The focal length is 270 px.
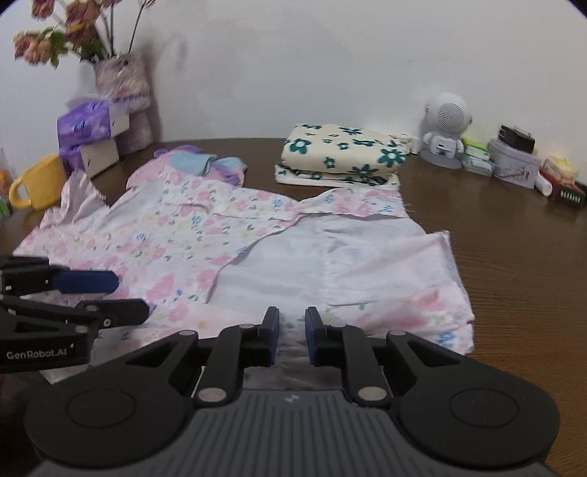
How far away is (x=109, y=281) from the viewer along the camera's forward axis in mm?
186

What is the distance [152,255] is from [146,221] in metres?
0.069

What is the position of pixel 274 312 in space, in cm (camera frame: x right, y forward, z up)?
(-0.9, 12.5, -3.0)

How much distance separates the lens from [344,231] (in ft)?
0.786

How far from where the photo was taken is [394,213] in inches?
9.98

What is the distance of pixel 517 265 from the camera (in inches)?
8.28

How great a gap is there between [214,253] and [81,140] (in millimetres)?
430

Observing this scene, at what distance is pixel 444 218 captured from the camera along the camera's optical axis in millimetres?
279

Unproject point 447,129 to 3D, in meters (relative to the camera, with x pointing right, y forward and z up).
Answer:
(0.263, 0.385, 0.203)

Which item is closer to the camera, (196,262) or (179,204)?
(196,262)

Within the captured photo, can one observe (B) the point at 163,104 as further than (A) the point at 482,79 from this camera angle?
Yes

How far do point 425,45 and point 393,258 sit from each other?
1.464 ft

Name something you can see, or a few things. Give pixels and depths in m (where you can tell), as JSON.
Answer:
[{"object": "flower vase", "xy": [125, 84], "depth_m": 0.431}, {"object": "yellow mug", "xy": [40, 181]}]

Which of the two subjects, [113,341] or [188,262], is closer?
[113,341]

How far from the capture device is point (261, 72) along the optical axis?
468mm

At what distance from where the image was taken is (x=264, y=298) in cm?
18.6

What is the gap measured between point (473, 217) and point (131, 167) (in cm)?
56.9

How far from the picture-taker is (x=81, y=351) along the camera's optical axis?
10.0cm
